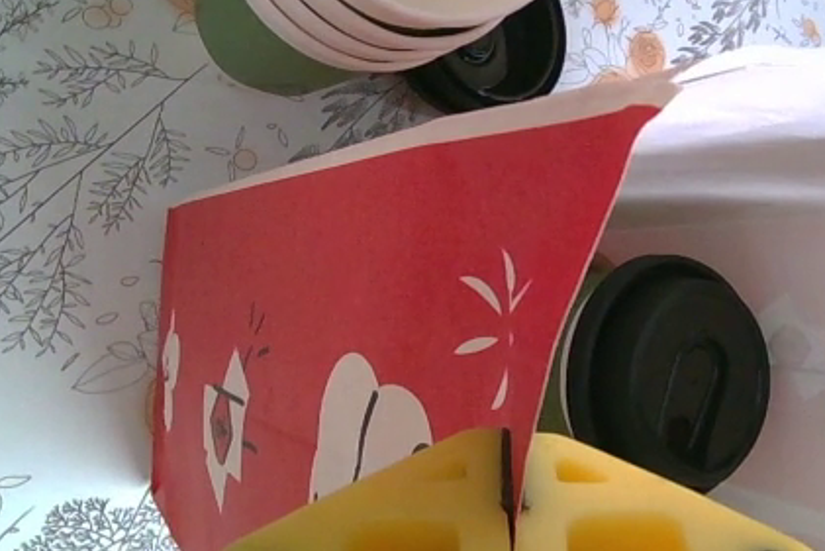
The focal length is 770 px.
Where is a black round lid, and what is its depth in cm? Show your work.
Location: (514, 63)
Opposite edges: (437, 107), (565, 30)
Size in the image = √((565 - 437)² + (107 - 30)²) = 149 px
Physical size ≈ 7.5 cm
Distance from the camera = focal length × physical size / size in the image = 770 × 7.5 / 149 = 38.8 cm
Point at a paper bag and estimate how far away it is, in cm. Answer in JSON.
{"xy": [369, 297], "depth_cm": 12.2}
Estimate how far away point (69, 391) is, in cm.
27.6
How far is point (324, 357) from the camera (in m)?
0.137
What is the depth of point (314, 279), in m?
0.142
